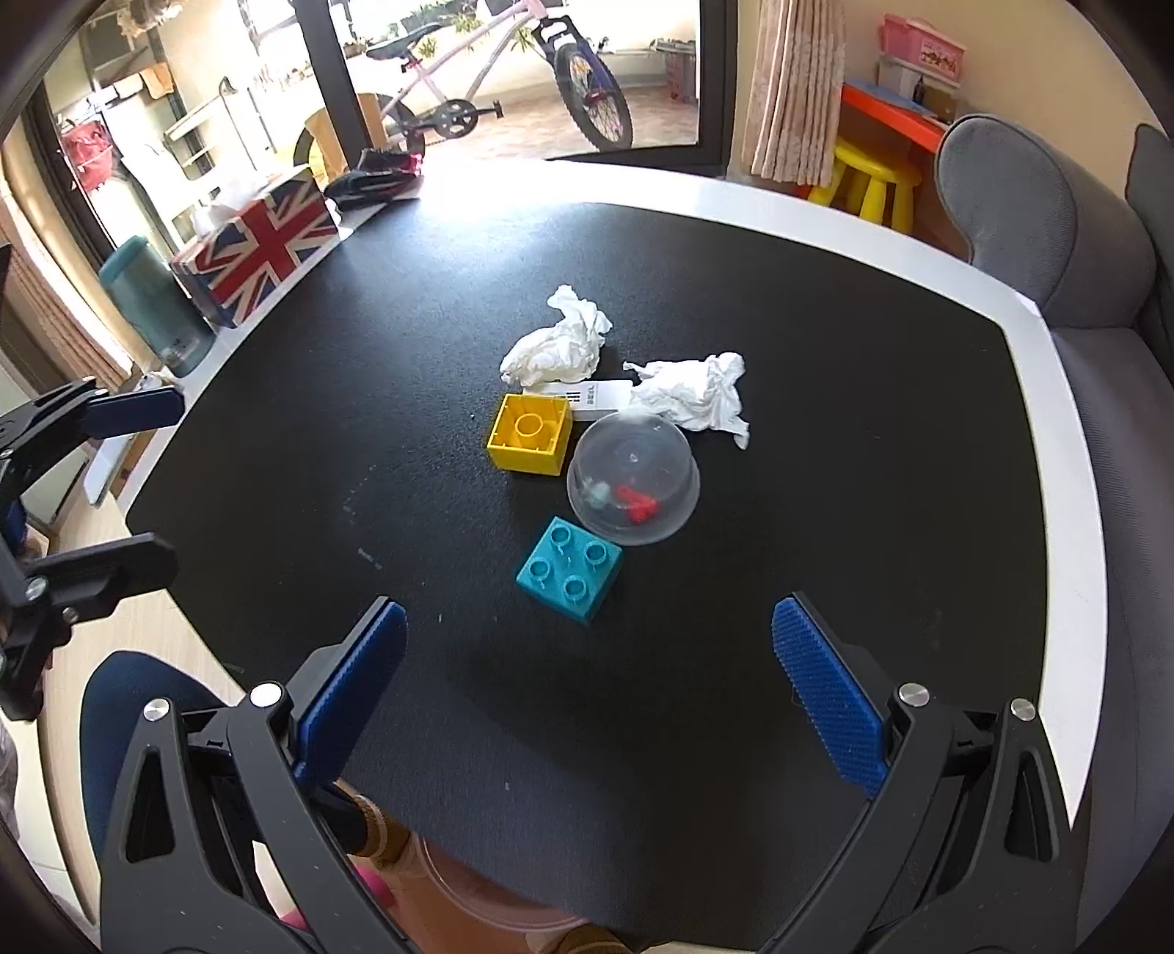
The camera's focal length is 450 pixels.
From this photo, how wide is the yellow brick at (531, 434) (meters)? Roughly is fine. About 0.04 meters
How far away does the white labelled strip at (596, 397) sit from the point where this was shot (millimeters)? About 225 millimeters
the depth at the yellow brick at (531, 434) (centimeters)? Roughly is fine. About 21 centimeters
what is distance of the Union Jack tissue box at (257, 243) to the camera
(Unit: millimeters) About 316 millimeters
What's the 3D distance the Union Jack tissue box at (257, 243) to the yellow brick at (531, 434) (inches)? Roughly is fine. About 15 inches
